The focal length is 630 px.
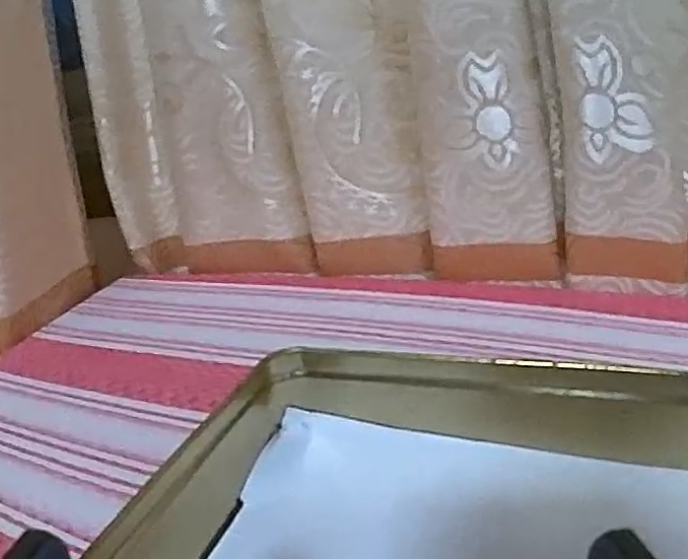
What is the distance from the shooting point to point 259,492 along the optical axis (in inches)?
9.38

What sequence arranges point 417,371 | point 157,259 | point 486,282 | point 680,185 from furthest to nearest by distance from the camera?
1. point 157,259
2. point 486,282
3. point 680,185
4. point 417,371

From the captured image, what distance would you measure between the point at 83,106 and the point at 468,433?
1.550ft

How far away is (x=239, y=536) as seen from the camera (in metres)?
0.22

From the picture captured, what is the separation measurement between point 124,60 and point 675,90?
42.4 cm

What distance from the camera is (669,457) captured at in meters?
0.22

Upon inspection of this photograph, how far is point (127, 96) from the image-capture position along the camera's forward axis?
49.9 cm

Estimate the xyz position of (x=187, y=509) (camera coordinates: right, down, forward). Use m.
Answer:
(-0.055, 0.079, 0.200)

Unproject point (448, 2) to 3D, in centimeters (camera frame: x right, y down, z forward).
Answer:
(6.6, -17.9, 36.8)

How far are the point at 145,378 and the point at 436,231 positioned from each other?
0.748ft

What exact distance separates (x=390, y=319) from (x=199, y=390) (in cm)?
13.6

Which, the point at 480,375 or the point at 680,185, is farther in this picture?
the point at 680,185

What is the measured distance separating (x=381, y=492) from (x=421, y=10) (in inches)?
11.81

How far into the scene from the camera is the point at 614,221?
39.3cm

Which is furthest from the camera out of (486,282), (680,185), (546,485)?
(486,282)

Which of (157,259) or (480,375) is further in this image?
(157,259)

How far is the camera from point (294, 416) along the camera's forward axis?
0.871 feet

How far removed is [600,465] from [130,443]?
228 millimetres

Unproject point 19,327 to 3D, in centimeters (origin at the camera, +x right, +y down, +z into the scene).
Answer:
(-26.2, 3.3, 45.4)

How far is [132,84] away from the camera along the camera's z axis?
1.609 ft

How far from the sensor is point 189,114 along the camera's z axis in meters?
0.47

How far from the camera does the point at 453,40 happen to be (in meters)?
0.38

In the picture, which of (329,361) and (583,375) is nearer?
(583,375)
